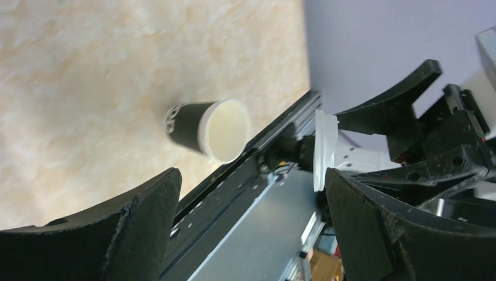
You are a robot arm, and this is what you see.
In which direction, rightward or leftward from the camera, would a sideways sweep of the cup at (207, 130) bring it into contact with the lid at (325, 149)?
Rightward.

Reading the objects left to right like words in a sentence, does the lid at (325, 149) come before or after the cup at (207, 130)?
After.

